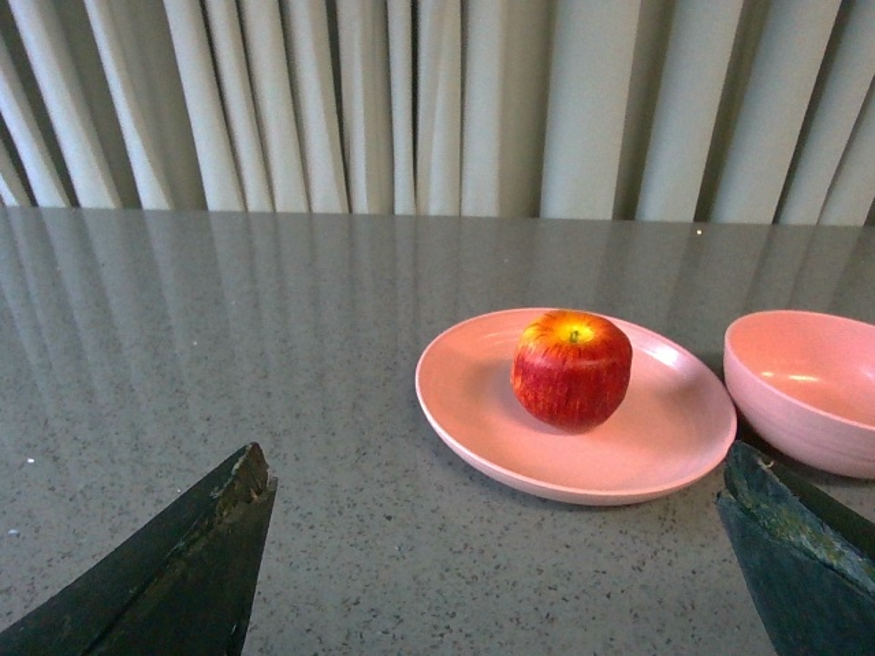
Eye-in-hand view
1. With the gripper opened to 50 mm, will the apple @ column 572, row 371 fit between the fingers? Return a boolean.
false
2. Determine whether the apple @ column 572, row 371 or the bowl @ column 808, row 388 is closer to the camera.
the apple
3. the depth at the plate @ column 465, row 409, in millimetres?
roughly 350 mm
